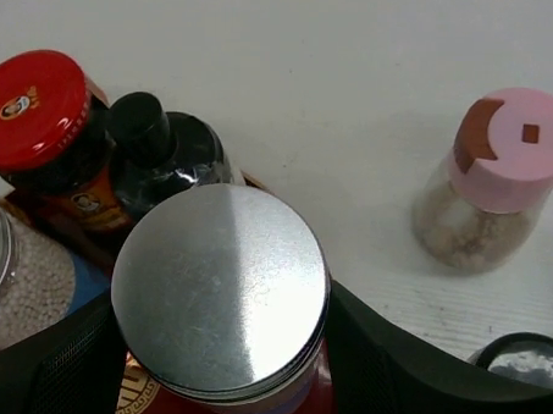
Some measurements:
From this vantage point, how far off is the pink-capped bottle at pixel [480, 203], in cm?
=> 22.0 cm, roughly.
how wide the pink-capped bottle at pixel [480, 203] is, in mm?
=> 50 mm
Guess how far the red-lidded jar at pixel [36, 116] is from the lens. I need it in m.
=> The depth is 0.221 m.
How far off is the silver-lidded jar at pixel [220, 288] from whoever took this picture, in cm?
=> About 12.2 cm.
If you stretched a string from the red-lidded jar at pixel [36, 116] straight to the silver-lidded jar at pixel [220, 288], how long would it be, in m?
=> It comes to 0.149 m.
